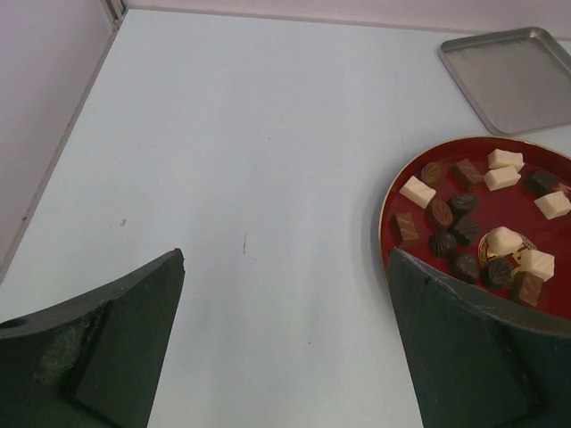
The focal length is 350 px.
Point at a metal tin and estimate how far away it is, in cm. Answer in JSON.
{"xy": [512, 75], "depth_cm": 51.2}
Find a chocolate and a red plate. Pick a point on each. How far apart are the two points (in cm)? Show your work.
Chocolate: at (465, 171), depth ≈ 41.0 cm
Red plate: at (508, 207), depth ≈ 40.5 cm
Offset across the image ≈ 6.5 cm
Depth offset = 41.0 - 40.5 = 0.5 cm
Straight-line distance = √(offset across the image² + depth offset²) = √(6.5² + 0.5²) = 6.5 cm
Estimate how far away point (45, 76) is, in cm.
45.0
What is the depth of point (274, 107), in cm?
47.1
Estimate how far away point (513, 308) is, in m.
0.084
